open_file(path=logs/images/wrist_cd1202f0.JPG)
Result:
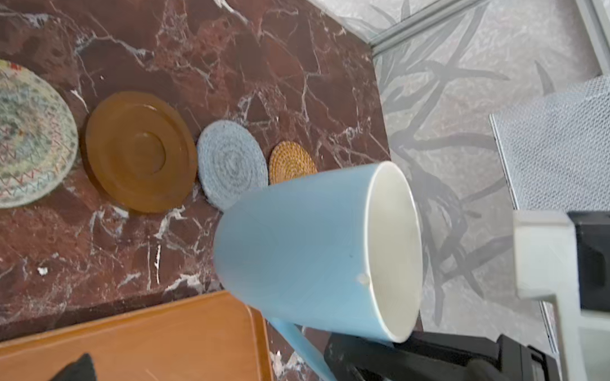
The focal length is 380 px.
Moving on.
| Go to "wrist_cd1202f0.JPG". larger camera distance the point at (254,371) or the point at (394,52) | The point at (394,52) |
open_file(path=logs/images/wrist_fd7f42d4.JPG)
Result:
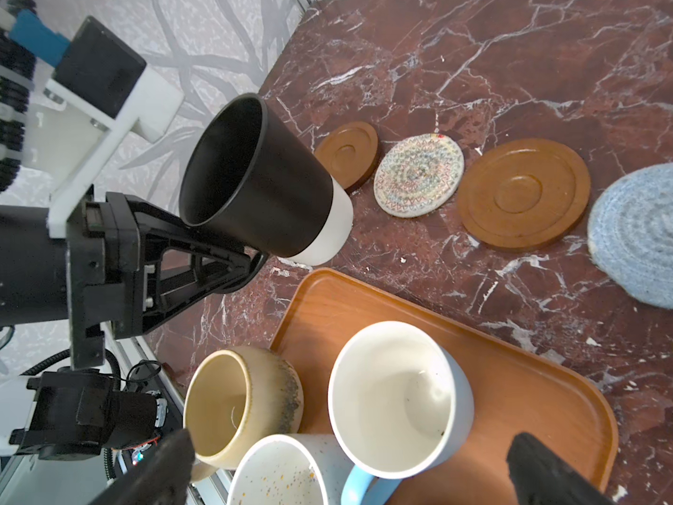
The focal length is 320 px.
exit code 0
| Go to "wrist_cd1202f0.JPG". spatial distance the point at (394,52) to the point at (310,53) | 33.1 cm |
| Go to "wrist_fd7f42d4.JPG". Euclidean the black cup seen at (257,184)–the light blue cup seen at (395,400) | 19.6 cm |
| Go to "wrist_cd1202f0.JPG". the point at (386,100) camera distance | 88.6 cm |
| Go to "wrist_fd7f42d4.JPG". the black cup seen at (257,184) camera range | 18.5 cm |
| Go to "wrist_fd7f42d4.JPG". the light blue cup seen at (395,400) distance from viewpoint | 26.5 cm |
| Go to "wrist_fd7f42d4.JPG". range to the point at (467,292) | 29.3 cm |
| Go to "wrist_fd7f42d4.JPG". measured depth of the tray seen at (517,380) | 24.3 cm |
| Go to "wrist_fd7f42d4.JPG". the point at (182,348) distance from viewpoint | 48.7 cm |
